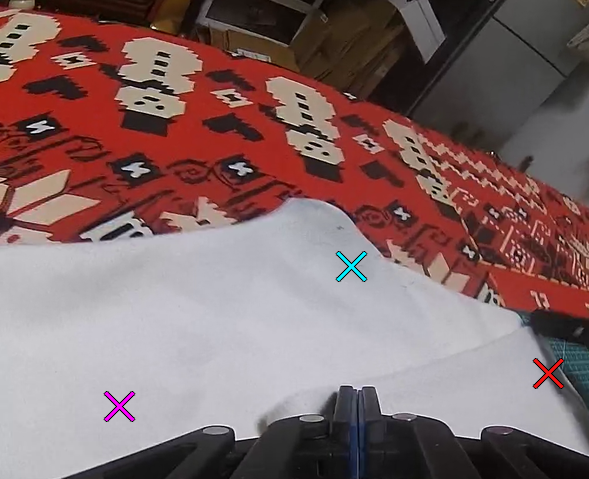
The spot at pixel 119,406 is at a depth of 5.3 inches.
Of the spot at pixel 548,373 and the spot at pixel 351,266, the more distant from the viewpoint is the spot at pixel 548,373.
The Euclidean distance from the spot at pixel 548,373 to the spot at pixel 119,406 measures 10.4 inches.
